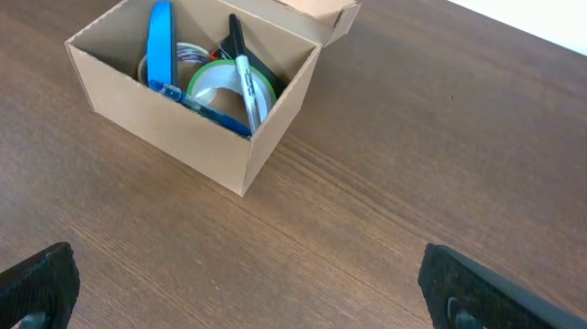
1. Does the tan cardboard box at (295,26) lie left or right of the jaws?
right
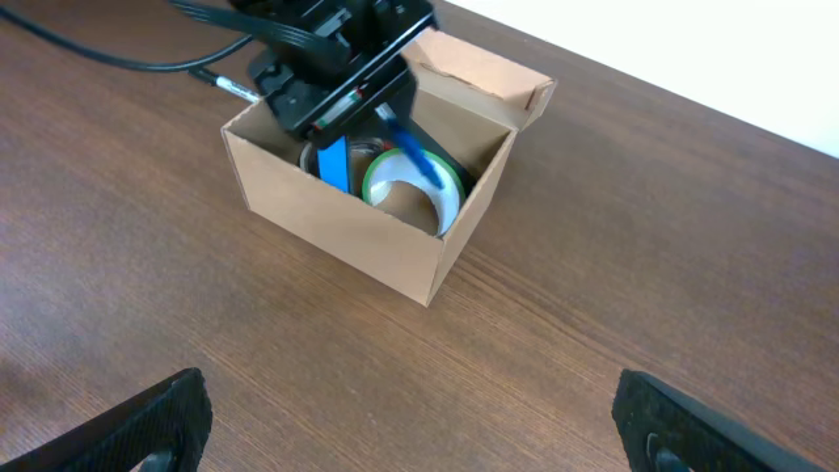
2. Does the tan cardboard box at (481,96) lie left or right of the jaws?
right
